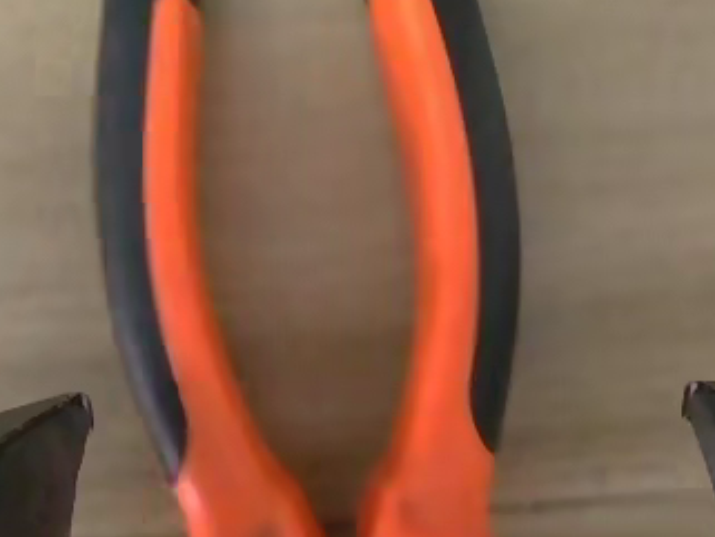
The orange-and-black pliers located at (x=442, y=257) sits 11.6 centimeters from the camera.
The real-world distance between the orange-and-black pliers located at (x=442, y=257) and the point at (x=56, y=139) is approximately 5.9 centimeters.
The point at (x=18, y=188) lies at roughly 12.7 centimeters from the camera.
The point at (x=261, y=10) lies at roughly 13.1 centimeters from the camera.
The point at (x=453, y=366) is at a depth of 11.5 centimeters.
